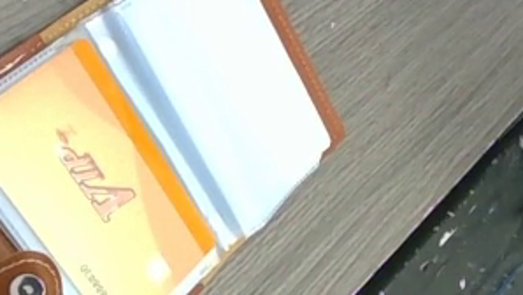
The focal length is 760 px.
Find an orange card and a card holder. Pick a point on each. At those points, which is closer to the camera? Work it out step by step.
Orange card: pixel (60, 141), depth: about 23.6 cm
Card holder: pixel (179, 44), depth: about 26.7 cm
Compare the depths: 23.6 < 26.7
Closer to the camera: orange card
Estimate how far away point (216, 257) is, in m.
0.28
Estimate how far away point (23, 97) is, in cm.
22.8
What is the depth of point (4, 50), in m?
0.23
